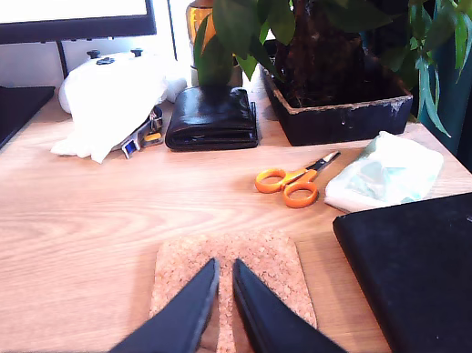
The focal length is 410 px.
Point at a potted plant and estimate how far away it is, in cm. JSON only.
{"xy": [332, 93], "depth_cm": 46.4}
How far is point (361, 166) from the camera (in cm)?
32.7
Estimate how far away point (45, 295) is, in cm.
28.5
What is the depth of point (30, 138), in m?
0.476
